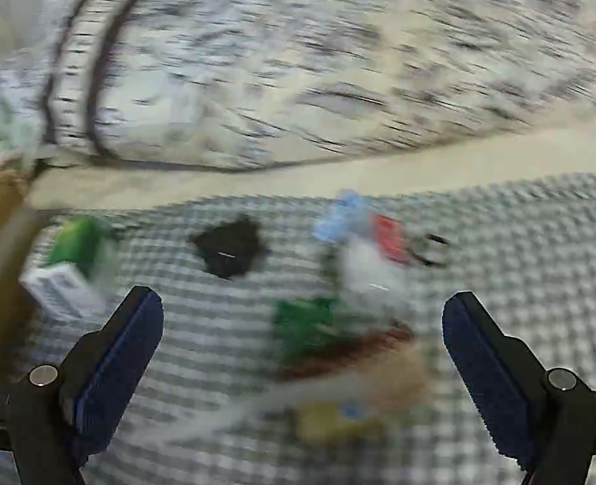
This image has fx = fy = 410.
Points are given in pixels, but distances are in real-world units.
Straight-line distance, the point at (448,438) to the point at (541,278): seventeen centimetres.
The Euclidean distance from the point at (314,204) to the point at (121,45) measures thirty-six centimetres.
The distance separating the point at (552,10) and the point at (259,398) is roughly sixty-three centimetres.
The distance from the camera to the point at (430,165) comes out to forty-nine centimetres.
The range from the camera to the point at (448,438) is twenty-seven centimetres.
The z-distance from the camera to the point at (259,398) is thirty-one centimetres.
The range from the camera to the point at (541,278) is thirty-four centimetres.
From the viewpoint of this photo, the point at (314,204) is forty-eight centimetres away.
